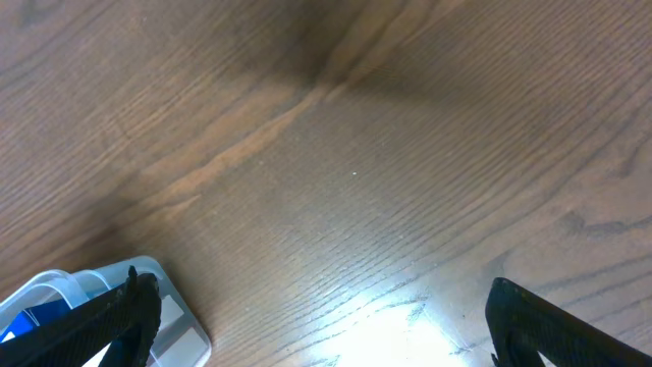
Prompt: what depth is the spot at (112, 14) at
Measure in cm.
Response: Approx. 30.2 cm.

Prompt: How far from the camera would you say the spot at (625, 305) is (cm)?
Response: Approx. 24.7 cm.

Prompt: Tell me the distance between the camera and the spot at (21, 303). Measure in cm.
Response: Approx. 22.1 cm.

Prompt: What's the camera depth reading for the spot at (204, 123) (cm)?
Response: Approx. 29.2 cm.

Prompt: camera to the spot at (221, 289) distance pls
Measure in cm.
Response: Approx. 29.3 cm.

Prompt: Tell me the distance from the viewpoint to the spot at (608, 139). Measure in cm.
Response: Approx. 24.5 cm.

